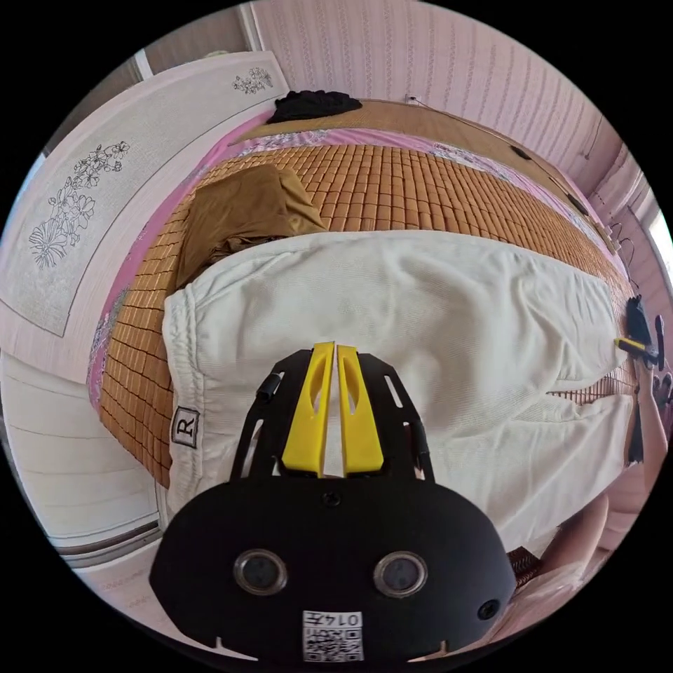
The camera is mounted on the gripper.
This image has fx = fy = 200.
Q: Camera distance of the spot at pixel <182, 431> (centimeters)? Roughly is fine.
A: Seen from the camera, the spot at pixel <182, 431> lies at a depth of 20 centimeters.
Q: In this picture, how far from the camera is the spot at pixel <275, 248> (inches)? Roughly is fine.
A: The distance between the lens and the spot at pixel <275, 248> is 10 inches.
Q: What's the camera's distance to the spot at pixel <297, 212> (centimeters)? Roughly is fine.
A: From the viewpoint of this photo, the spot at pixel <297, 212> is 30 centimeters away.
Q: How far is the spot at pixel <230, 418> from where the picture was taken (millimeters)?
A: Looking through the camera, the spot at pixel <230, 418> is about 207 millimeters away.
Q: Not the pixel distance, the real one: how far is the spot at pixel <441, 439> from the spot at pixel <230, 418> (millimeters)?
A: Straight-line distance, the spot at pixel <441, 439> to the spot at pixel <230, 418>: 246 millimeters.
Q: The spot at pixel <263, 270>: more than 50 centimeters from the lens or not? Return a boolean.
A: false
